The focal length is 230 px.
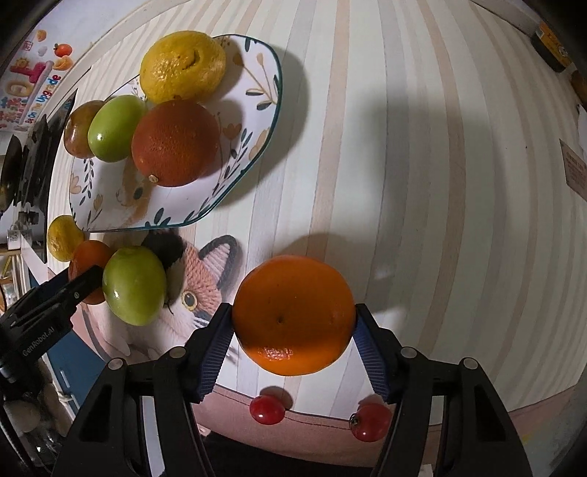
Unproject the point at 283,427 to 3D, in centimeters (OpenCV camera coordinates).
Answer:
(-0.8, 15.3, 15.2)

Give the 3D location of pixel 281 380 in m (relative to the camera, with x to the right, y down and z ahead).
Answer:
(-0.008, 0.097, 0.148)

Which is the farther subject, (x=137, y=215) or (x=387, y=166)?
(x=137, y=215)

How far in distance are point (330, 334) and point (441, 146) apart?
132 mm

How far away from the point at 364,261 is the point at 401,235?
2.8cm

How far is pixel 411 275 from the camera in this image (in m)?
0.124

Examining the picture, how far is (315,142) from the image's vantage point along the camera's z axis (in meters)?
0.132

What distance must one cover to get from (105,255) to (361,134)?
0.236m

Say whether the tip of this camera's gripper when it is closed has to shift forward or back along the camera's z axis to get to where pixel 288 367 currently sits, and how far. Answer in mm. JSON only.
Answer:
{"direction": "back", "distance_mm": 37}

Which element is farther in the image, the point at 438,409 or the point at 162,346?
the point at 162,346

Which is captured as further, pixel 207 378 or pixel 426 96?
pixel 426 96

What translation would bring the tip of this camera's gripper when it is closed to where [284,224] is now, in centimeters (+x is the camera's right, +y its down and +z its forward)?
(-0.6, -5.2, 1.1)

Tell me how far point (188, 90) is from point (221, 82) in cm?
4.2

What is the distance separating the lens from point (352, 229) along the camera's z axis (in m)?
0.131

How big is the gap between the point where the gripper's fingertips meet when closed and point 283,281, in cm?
4.1

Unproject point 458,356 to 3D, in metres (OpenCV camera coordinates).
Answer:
(0.119, 0.077, 0.117)

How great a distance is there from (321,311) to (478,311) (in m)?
0.119

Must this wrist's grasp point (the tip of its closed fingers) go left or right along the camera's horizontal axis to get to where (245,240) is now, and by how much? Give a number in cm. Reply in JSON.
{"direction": "left", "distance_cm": 3.2}

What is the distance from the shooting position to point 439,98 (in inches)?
4.25

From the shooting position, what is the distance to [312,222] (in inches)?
5.36

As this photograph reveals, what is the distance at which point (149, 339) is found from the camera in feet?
0.588

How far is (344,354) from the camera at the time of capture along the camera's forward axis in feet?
0.447

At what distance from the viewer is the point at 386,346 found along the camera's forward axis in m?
0.076

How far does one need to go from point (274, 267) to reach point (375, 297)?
6.9cm

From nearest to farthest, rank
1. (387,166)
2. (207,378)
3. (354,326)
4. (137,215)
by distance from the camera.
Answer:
1. (207,378)
2. (354,326)
3. (387,166)
4. (137,215)

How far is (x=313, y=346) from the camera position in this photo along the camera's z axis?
0.295 feet

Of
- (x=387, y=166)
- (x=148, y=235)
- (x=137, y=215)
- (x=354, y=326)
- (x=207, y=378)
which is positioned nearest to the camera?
(x=207, y=378)
